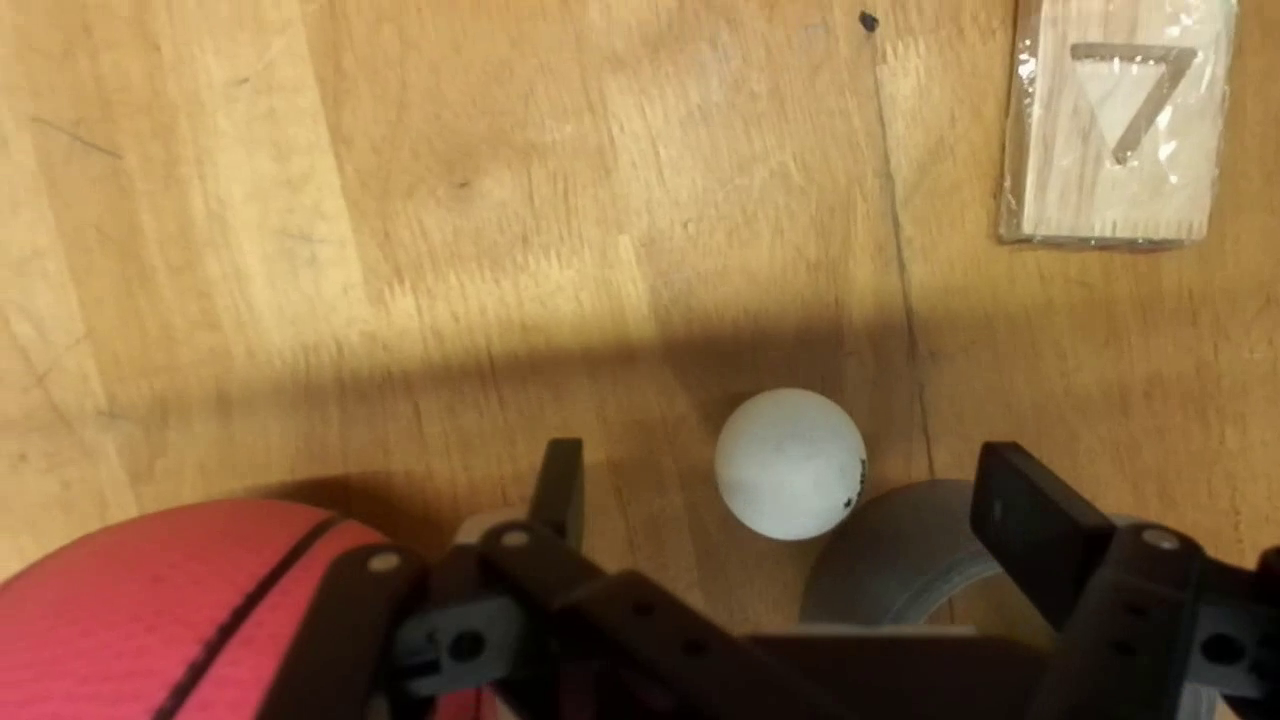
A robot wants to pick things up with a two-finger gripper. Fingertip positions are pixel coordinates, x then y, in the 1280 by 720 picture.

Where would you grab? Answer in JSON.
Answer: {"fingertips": [[699, 527], [849, 368]]}

